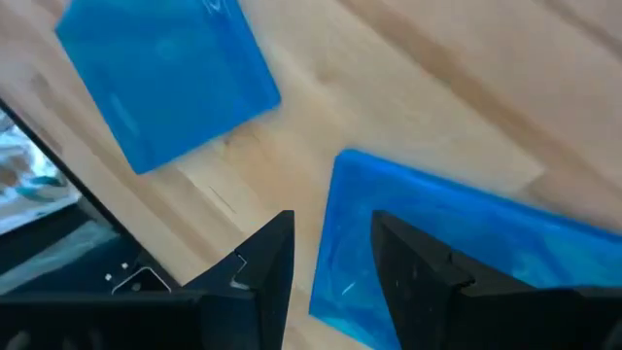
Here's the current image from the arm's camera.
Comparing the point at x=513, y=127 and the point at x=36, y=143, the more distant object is the point at x=36, y=143.
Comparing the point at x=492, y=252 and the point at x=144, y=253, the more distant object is the point at x=144, y=253.
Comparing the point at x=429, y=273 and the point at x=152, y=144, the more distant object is the point at x=152, y=144.
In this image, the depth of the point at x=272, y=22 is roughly 17.7 cm.
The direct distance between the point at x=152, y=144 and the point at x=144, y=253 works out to 15.2 cm.
